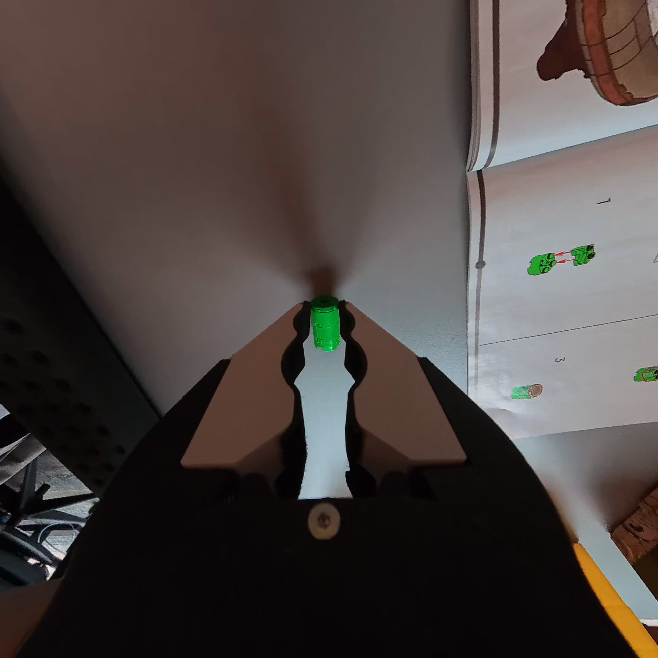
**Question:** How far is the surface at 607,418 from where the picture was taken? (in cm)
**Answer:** 20.0 centimetres

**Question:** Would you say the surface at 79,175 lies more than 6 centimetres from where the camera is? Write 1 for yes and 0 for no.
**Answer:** 1

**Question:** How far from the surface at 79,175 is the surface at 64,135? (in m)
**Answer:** 0.016 metres

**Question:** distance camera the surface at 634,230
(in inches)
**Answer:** 5.2 inches

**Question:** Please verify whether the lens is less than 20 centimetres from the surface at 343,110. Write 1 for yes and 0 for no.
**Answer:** 1

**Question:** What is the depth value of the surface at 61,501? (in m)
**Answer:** 1.395 metres

